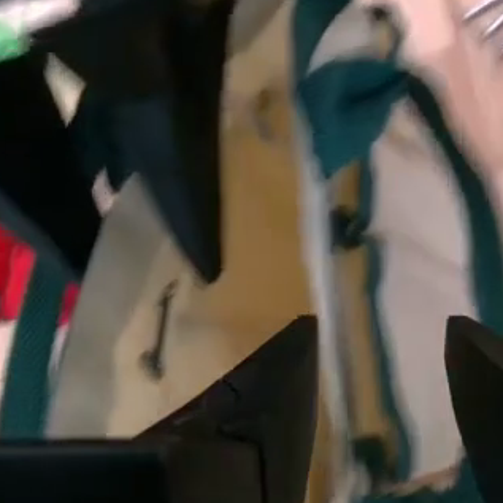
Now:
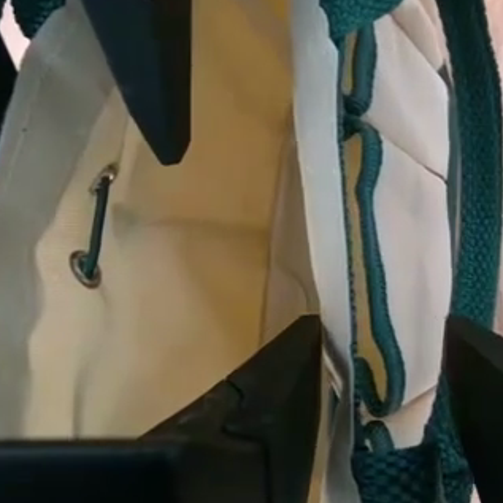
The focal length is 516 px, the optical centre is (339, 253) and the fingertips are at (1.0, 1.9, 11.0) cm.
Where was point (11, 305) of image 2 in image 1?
[95, 392]
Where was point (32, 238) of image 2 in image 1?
[110, 341]
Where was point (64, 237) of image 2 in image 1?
[135, 339]
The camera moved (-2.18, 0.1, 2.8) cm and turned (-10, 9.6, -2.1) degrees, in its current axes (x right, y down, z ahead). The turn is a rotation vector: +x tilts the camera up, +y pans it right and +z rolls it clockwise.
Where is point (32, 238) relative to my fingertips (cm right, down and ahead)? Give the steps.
Match in image 1: (110, 341)
Lens distortion: too large to triangulate
Depth ≈ 11.2 cm
Right of the camera = (x - centre x) * depth / focal length = (32 - 339) * 11.2 / 516 = -6.7 cm
Down from the camera = (y - centre y) * depth / focal length = (238 - 253) * 11.2 / 516 = -0.3 cm
Offset = (right, down, depth) - fingertips = (-6.7, -0.3, 11.2) - (1.0, 1.9, 11.0) = (-7.7, -2.2, 0.2) cm
Between the fingers? no
